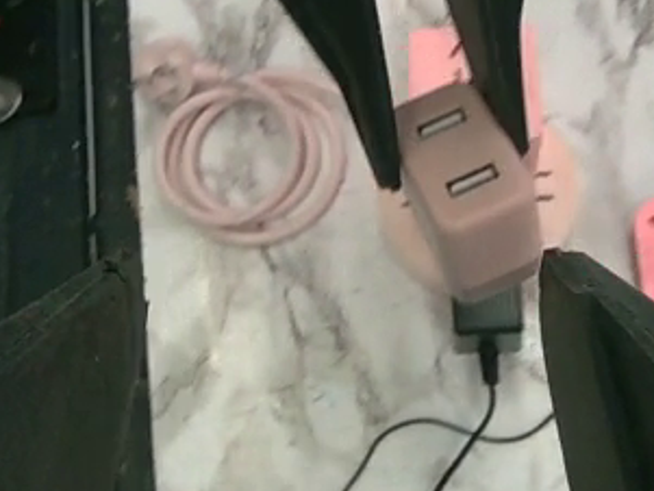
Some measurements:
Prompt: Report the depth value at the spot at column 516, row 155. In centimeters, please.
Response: Depth: 19.8 centimeters.

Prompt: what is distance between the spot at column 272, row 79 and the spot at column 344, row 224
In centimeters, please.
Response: Somewhere around 9.8 centimeters.

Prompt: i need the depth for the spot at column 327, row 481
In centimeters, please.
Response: Approximately 42.5 centimeters.

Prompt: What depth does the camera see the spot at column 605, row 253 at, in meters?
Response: 0.433 meters, roughly.

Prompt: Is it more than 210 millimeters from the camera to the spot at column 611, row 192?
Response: yes

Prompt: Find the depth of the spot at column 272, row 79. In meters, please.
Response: Its depth is about 0.487 meters.

